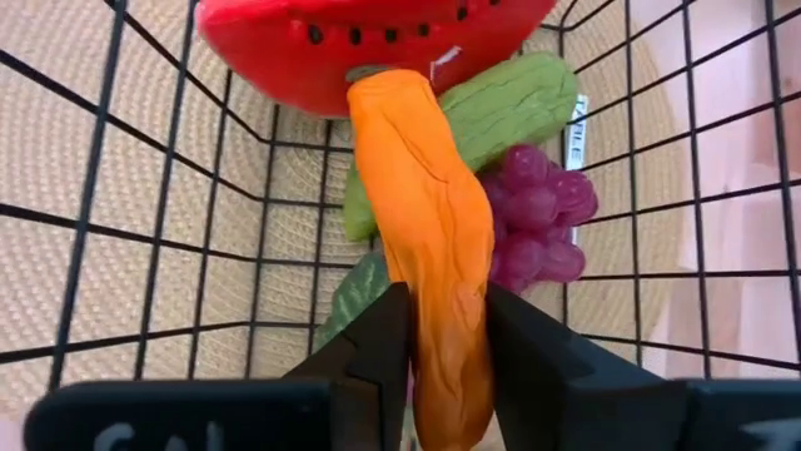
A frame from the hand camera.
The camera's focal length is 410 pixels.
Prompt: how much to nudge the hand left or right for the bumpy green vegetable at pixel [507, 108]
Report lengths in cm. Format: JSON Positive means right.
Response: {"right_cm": 3.4}

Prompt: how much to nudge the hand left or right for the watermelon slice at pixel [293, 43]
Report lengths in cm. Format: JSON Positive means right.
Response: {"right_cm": -4.8}

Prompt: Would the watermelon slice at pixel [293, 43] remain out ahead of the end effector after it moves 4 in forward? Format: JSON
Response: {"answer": false}

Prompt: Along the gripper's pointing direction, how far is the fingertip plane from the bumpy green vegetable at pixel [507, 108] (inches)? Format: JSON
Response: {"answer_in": 3.4}

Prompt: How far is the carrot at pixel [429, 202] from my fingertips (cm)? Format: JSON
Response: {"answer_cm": 2.9}

